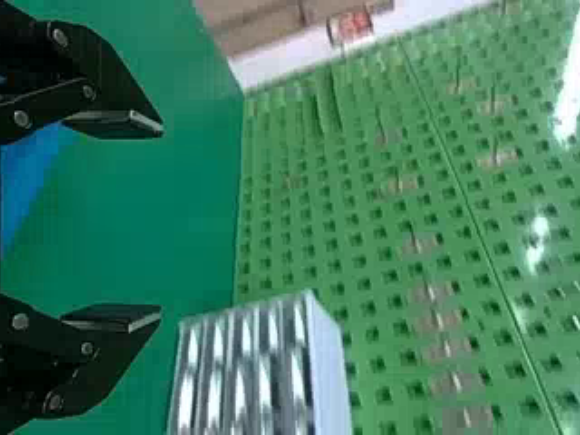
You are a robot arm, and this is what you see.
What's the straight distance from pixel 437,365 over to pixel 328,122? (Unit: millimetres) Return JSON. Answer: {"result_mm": 654}
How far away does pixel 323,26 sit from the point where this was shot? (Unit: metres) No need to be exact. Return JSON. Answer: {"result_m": 1.61}
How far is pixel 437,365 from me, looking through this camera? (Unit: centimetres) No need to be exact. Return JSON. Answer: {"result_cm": 58}
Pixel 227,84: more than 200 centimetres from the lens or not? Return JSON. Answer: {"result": false}
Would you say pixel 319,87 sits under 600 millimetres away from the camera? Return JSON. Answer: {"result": false}
